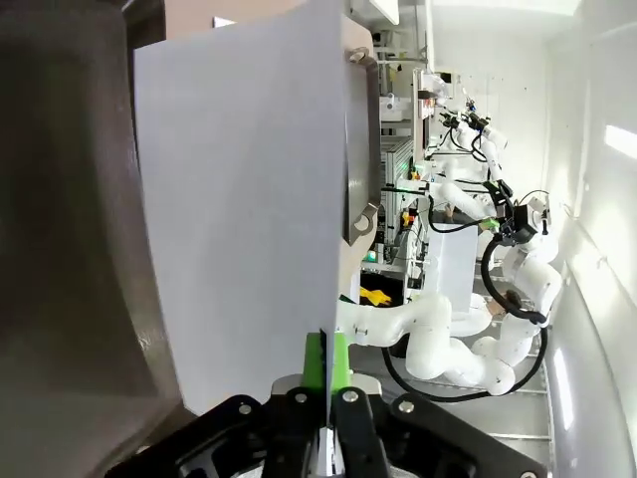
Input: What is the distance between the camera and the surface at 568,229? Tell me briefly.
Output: Maybe 3.74 meters.
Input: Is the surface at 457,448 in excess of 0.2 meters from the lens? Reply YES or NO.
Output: NO
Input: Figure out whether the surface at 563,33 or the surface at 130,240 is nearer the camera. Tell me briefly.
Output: The closer one is the surface at 130,240.
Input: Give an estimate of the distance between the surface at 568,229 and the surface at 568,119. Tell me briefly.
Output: Straight line: 1.45 meters.
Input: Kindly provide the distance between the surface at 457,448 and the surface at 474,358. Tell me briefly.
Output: 1.11 meters
